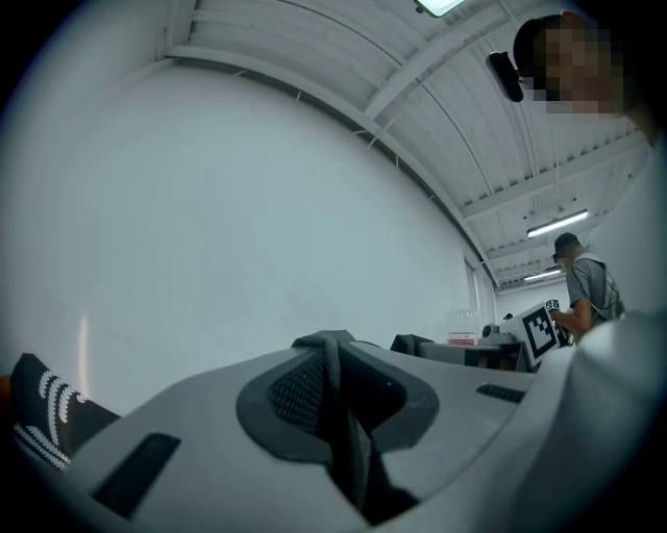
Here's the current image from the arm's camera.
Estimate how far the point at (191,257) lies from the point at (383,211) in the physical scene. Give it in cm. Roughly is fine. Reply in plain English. The point at (383,211) and the point at (191,257) sit about 113 cm from each other.
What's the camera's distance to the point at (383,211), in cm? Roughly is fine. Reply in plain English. Along the camera's viewing axis, the point at (383,211) is 109 cm out.
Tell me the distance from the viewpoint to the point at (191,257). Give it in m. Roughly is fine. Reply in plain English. The z-distance from the camera to the point at (191,257) is 0.43 m.
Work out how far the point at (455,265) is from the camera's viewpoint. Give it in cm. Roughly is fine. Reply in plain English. The point at (455,265) sits 173 cm from the camera.
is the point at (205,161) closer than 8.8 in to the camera No
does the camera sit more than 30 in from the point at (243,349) No
